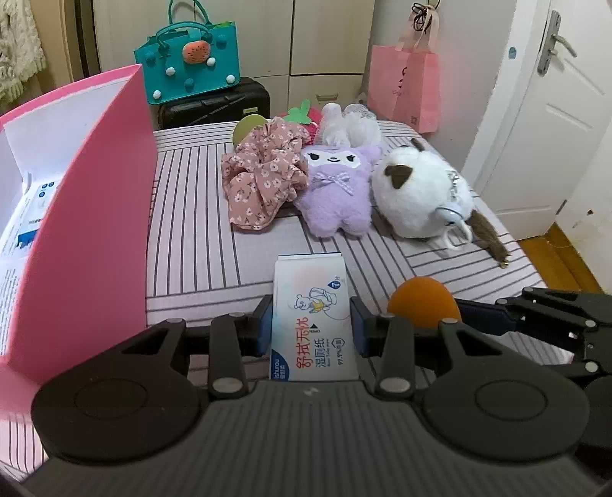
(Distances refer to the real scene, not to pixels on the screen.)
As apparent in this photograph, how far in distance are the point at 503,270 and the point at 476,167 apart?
0.662 meters

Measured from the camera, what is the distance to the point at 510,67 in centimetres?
49.1

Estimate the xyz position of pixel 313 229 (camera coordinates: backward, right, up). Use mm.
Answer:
(-205, 3, 5)

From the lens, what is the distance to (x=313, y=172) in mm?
220

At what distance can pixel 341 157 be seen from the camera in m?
0.232

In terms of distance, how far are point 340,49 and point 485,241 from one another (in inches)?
41.03

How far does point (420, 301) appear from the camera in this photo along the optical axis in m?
0.140

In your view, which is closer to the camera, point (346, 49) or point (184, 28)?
point (184, 28)

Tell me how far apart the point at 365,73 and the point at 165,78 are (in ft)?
2.645

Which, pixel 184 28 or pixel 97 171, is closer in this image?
pixel 97 171

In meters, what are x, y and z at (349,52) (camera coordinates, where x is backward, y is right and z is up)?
(-0.971, 0.163, 0.742)

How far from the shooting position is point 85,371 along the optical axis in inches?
1.94

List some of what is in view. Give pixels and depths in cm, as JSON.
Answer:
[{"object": "tissue pack", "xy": [314, 325], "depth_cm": 13.4}]

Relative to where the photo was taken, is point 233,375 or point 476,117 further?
point 476,117

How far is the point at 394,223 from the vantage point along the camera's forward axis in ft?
0.667

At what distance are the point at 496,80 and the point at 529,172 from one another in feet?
1.568

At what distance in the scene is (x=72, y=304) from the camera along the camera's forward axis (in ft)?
0.235

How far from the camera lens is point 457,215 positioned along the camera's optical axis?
0.171 metres
